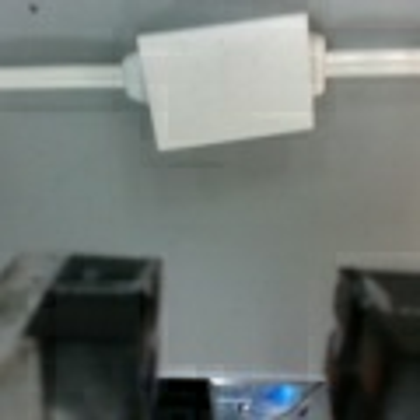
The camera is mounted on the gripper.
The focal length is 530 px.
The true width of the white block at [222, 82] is 3 cm.
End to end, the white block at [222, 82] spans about 4 cm.
